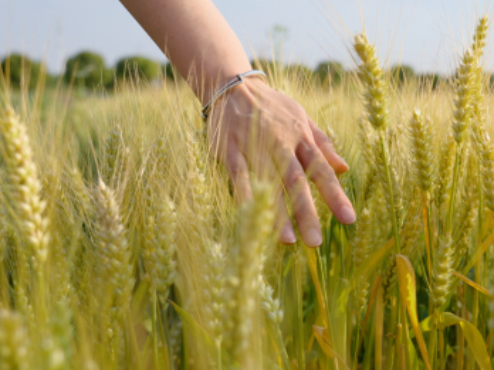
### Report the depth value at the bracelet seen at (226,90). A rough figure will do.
It's about 20 in away.

